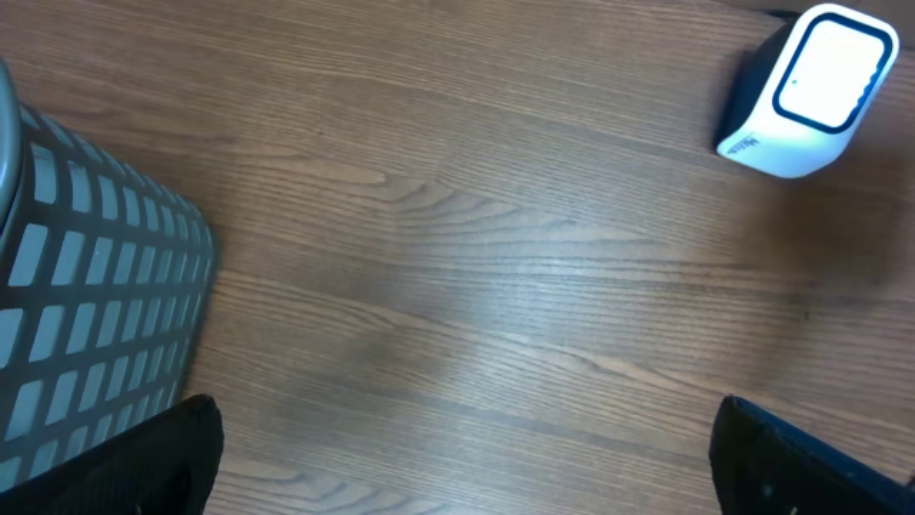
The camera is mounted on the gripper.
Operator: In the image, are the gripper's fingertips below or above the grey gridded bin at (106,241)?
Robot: Below.
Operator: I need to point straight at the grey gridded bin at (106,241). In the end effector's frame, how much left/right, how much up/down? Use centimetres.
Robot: 18.5 centimetres left / 2.5 centimetres down.
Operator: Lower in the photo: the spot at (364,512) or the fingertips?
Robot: The spot at (364,512).
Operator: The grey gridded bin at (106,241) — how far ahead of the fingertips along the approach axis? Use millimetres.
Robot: 149 millimetres.
